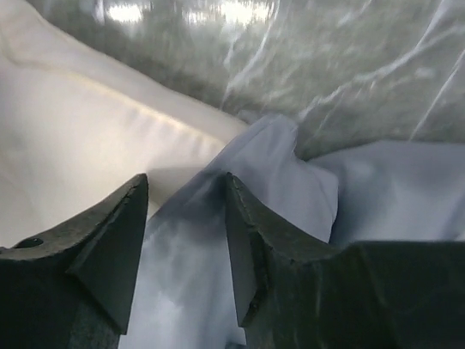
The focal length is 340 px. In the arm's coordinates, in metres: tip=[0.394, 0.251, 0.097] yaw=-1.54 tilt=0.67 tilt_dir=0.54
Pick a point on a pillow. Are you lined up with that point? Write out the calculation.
Pillow: pixel (63, 134)
Where the gripper would land if lowered vertically: (188, 179)
Gap right in the picture ~ -0.073 m
Gap up in the picture ~ 0.013 m
Picture right, in the arm's axes = (cos(yaw), sin(yaw)) = (cos(-1.54), sin(-1.54)) = (0.031, -1.000)
Picture up, in the arm's axes = (-sin(yaw), cos(yaw)) = (1.000, 0.031)
Move = gap right * picture right + gap up * picture up = -0.073 * (0.031, -1.000) + 0.013 * (1.000, 0.031) = (0.011, 0.073) m
Goal = tip + move = (0.394, 0.251) + (0.011, 0.073) = (0.405, 0.324) m
Distance to move = sqrt(0.011**2 + 0.073**2) = 0.074 m
Lined up (within 0.02 m)? 0.074 >= 0.02, so no
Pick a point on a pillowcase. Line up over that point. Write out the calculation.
Pillowcase: pixel (379, 194)
Where the gripper would land if lowered vertically: (188, 179)
Gap right in the picture ~ 0.085 m
Gap up in the picture ~ -0.019 m
Picture right, in the arm's axes = (cos(yaw), sin(yaw)) = (cos(-1.54), sin(-1.54)) = (0.031, -1.000)
Picture up, in the arm's axes = (-sin(yaw), cos(yaw)) = (1.000, 0.031)
Move = gap right * picture right + gap up * picture up = 0.085 * (0.031, -1.000) + (-0.019) * (1.000, 0.031) = (-0.016, -0.086) m
Goal = tip + move = (0.394, 0.251) + (-0.016, -0.086) = (0.378, 0.165) m
Distance to move = sqrt((-0.016)**2 + (-0.086)**2) = 0.087 m
Lined up to begin with (within 0.02 m)? 0.087 >= 0.02, so no
